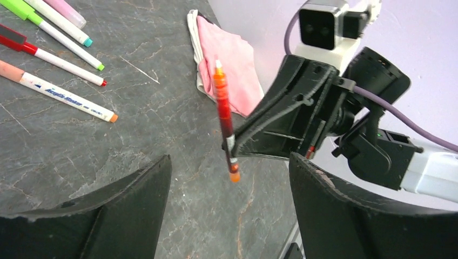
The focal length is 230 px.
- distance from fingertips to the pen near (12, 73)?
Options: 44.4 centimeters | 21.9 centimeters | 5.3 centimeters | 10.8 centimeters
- 21.9 centimeters
